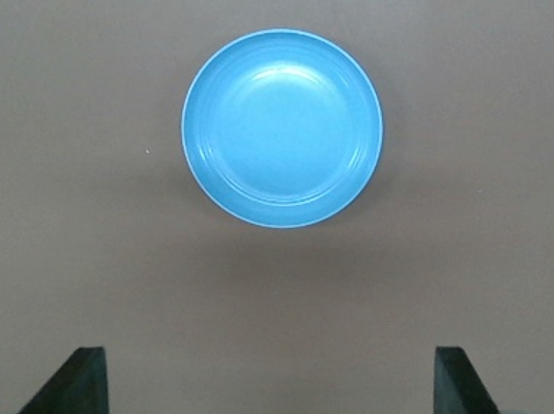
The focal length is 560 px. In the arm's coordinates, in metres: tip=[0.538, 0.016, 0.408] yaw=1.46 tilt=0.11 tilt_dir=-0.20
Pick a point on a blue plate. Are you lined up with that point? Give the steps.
Blue plate: at (282, 115)
Where the gripper would land: (300, 132)
Error right in the picture ≈ -0.018 m
Error up in the picture ≈ 0.018 m
Picture right, in the arm's axes = (cos(yaw), sin(yaw)) = (cos(1.46), sin(1.46)) = (0.111, 0.994)
Picture up, in the arm's axes = (-sin(yaw), cos(yaw)) = (-0.994, 0.111)
Move = error right × picture right + error up × picture up = -0.018 × (0.111, 0.994) + 0.018 × (-0.994, 0.111) = (-0.020, -0.016) m
Target = tip + move = (0.538, 0.016) + (-0.020, -0.016) = (0.518, 0.000) m
Distance to move = √((-0.020)² + (-0.016)²) = 0.026 m
Lined up (within 0.02 m)? 0.026 ≥ 0.02, so no
